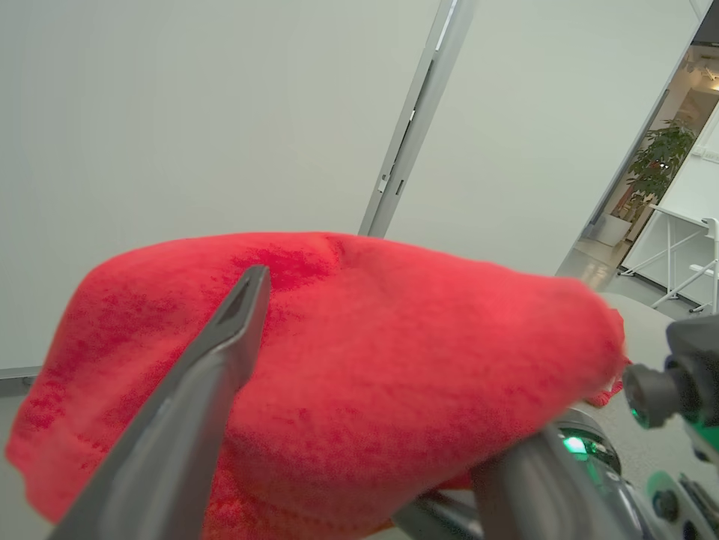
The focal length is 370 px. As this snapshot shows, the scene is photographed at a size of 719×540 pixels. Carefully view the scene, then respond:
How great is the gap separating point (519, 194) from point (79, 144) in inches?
41.28

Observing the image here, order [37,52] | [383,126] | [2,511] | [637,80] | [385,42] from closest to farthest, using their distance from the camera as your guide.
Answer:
1. [37,52]
2. [2,511]
3. [385,42]
4. [383,126]
5. [637,80]

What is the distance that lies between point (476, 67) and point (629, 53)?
2.084ft

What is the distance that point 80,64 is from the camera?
39.1 cm

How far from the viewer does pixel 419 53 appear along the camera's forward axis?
2.161ft

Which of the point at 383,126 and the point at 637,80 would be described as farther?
the point at 637,80

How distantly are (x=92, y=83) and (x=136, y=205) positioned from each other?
0.546ft

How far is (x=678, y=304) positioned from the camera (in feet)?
11.931

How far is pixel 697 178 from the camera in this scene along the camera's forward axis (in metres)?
3.565

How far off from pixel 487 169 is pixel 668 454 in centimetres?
68.3

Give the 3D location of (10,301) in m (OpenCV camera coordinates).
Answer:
(-0.495, 0.045, 0.472)

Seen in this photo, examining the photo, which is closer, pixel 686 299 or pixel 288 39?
pixel 288 39

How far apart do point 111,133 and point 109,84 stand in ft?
0.200

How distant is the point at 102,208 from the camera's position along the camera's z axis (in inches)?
19.09

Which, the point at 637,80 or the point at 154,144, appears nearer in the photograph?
the point at 154,144

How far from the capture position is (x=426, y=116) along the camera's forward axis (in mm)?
749

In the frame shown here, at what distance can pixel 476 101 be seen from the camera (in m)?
0.804

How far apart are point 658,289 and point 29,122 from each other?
4928 mm

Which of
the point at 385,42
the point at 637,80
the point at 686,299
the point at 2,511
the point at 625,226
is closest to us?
the point at 2,511

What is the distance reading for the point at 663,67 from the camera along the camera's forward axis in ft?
3.929

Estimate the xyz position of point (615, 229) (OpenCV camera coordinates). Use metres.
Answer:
(2.905, -0.458, 4.307)

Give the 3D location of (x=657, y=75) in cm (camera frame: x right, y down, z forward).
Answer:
(97.4, -63.3, 120.0)

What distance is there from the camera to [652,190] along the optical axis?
3994 mm
